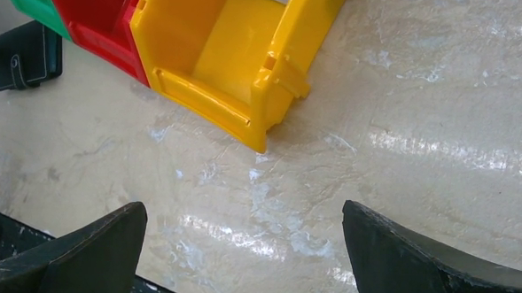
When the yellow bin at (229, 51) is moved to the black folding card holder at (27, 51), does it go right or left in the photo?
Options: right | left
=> left
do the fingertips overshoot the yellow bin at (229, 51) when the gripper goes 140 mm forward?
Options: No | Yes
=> No
